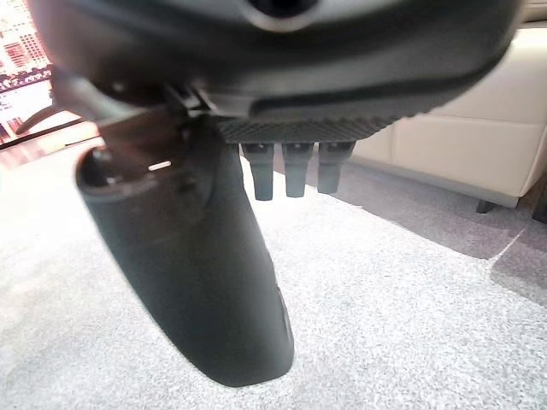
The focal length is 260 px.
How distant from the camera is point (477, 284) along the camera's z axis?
0.46 metres

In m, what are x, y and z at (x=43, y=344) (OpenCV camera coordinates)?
(-0.528, 0.300, 0.587)

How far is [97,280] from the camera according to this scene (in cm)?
73.6

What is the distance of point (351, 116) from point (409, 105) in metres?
0.01

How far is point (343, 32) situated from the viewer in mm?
41

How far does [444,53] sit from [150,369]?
1.917 ft

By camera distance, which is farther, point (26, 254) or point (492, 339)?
point (26, 254)

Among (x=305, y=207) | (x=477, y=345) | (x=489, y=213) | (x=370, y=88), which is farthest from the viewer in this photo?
(x=305, y=207)

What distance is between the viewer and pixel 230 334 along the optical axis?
6.6cm

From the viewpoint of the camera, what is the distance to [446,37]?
0.134 feet

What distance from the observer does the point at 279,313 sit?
0.08 m

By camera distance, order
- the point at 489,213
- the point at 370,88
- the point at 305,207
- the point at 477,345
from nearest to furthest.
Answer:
the point at 370,88 → the point at 477,345 → the point at 489,213 → the point at 305,207

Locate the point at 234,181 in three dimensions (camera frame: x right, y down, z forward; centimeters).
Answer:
(-0.9, -0.8, 6.2)

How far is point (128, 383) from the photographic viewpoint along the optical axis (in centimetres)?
45.7

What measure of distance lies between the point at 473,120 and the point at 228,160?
603mm

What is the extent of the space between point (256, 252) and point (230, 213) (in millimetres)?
14

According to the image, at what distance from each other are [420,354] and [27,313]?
3.122 ft

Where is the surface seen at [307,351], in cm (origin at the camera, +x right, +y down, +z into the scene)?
(5.9, 23.2, 43.5)

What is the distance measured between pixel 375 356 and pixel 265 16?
0.47 m

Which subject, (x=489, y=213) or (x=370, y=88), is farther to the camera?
(x=489, y=213)

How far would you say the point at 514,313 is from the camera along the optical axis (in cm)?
39.6

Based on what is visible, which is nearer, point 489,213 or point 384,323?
point 384,323

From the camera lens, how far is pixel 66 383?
0.49 metres
